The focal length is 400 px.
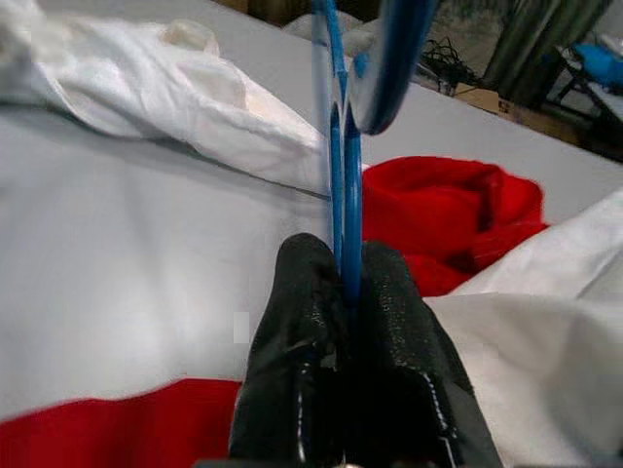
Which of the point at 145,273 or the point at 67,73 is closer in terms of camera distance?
the point at 145,273

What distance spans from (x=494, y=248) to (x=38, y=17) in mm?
344

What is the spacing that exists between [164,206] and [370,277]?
201 millimetres

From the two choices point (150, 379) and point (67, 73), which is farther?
point (67, 73)

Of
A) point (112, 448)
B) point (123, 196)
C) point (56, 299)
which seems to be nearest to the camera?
point (112, 448)

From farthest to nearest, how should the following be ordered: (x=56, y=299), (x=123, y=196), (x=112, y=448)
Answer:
(x=123, y=196)
(x=56, y=299)
(x=112, y=448)

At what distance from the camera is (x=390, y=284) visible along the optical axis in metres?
0.070

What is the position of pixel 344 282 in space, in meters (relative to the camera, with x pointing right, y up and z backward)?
(0.007, -0.009, -0.074)

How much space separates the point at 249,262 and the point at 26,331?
0.108m

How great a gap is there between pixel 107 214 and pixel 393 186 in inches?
6.86

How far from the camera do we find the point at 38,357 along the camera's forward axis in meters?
0.158

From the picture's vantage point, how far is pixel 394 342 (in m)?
0.060

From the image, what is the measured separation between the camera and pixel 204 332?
0.610ft

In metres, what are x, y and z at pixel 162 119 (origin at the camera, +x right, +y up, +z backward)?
(-0.103, 0.080, -0.279)

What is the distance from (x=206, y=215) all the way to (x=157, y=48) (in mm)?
152

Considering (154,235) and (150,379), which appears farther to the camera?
(154,235)

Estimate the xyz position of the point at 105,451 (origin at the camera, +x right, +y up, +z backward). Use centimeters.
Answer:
(-6.5, -7.1, -12.6)

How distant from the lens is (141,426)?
133 mm

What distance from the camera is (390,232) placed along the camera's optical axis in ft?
0.735

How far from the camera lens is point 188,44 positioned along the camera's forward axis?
1.265 ft

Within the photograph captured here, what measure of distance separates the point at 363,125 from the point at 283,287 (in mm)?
31

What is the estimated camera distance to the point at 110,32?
11.70 inches

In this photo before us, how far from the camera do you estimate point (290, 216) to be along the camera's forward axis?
0.893ft
